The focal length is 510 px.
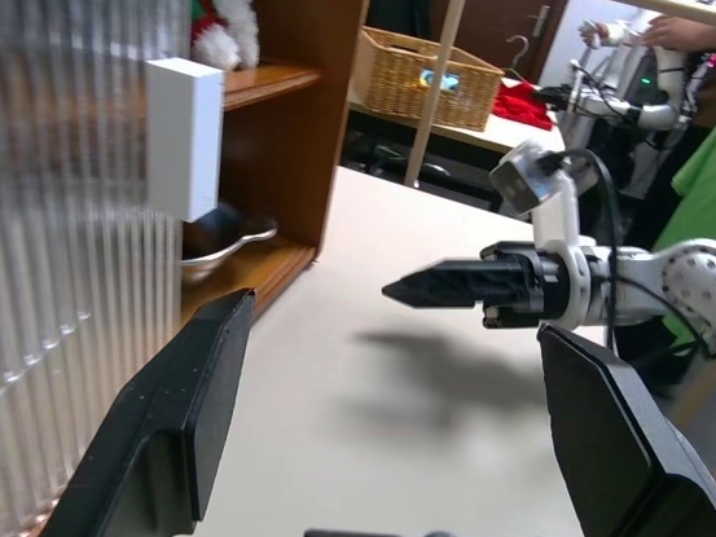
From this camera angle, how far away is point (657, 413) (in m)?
0.077

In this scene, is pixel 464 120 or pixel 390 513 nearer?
pixel 390 513

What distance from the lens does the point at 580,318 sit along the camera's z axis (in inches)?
13.59

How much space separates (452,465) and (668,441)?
242 millimetres

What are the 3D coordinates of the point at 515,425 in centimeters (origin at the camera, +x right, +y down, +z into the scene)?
(10.4, 10.4, 33.3)

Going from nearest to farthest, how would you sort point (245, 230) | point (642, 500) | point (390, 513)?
1. point (642, 500)
2. point (390, 513)
3. point (245, 230)

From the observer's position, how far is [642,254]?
363 millimetres

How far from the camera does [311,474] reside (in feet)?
0.902

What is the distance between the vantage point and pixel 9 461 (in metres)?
0.171

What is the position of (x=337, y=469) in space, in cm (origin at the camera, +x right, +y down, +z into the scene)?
(-1.2, 11.2, 28.1)

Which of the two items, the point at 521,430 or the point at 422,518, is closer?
the point at 422,518

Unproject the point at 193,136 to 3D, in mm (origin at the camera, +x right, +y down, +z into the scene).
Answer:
(-57, -46, 180)

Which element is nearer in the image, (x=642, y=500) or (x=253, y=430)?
(x=642, y=500)

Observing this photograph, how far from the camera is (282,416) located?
1.009ft

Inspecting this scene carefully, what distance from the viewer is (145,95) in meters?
0.178

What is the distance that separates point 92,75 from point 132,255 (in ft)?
0.232

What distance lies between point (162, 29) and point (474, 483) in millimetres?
269

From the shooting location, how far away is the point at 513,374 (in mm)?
377

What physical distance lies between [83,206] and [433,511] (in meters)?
0.222

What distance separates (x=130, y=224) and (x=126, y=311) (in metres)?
0.038

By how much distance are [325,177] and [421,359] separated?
16.5cm

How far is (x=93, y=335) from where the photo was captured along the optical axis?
19.3 centimetres

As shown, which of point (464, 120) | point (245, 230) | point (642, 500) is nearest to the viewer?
point (642, 500)
